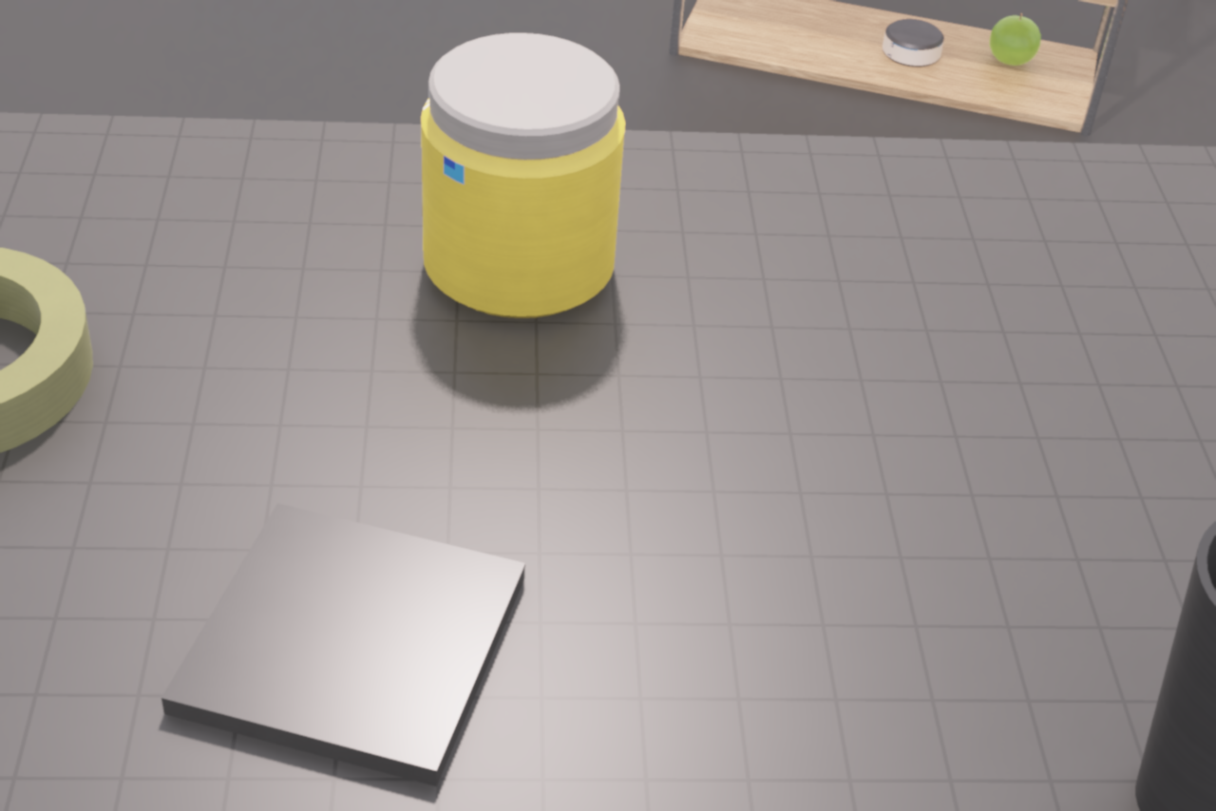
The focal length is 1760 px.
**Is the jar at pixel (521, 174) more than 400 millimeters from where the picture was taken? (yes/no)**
Yes

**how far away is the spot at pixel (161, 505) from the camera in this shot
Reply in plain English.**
The distance between the lens and the spot at pixel (161, 505) is 674 millimeters.

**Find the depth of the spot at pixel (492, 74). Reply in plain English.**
The spot at pixel (492, 74) appears at a camera distance of 736 millimeters.

